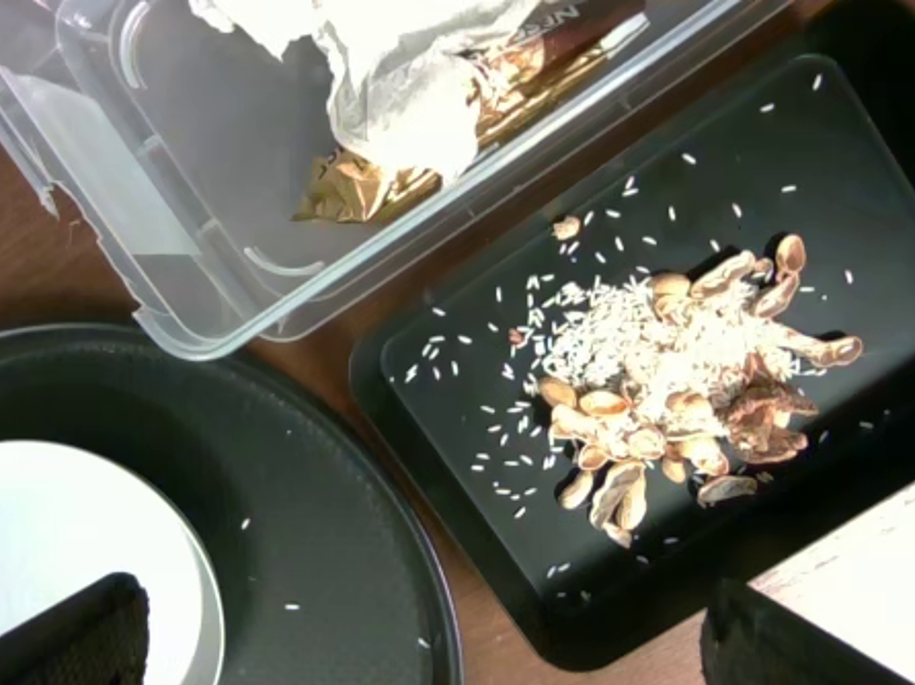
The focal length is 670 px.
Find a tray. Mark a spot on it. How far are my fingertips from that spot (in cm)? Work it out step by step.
Where the fingertips would meet: pixel (419, 611), depth ≈ 9.5 cm
Tray: pixel (903, 206), depth ≈ 30.3 cm
Forward = object depth − fingertip depth = 30.3 − 9.5 = 20.8 cm
Right of the fingertips ≈ 22.2 cm
Down from the fingertips ≈ -10.9 cm
Straight-line distance = √(forward² + right² + down²) = √(20.8² + 22.2² + (-10.9)²) = 32.3 cm
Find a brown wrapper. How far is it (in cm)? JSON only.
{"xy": [534, 70], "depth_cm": 27.9}
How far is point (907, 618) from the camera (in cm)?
32.9
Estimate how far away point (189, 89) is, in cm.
31.3
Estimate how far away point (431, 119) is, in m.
0.279
